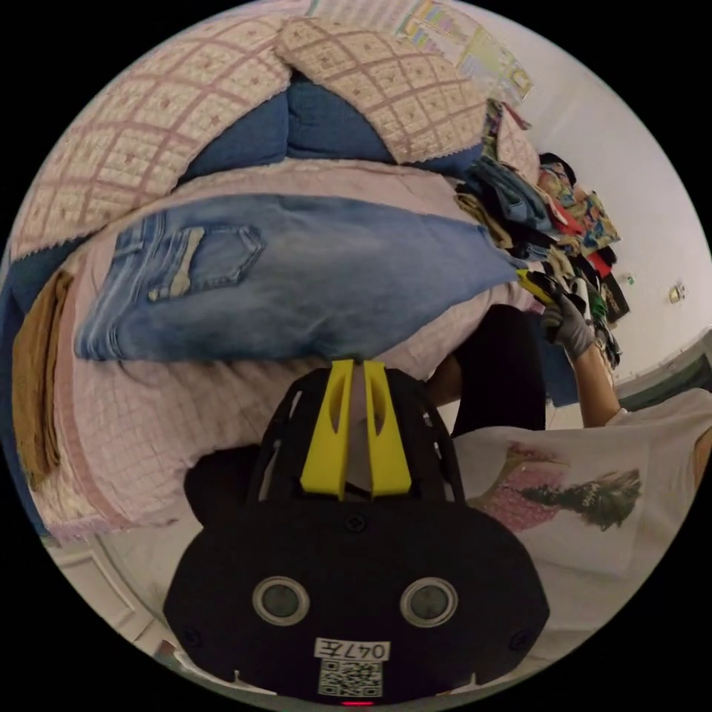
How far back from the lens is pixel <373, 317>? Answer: approx. 0.36 meters
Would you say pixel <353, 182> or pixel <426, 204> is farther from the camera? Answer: pixel <426, 204>
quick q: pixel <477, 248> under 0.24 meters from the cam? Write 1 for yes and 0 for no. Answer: 0
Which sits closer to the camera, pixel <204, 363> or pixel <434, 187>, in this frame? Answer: pixel <204, 363>
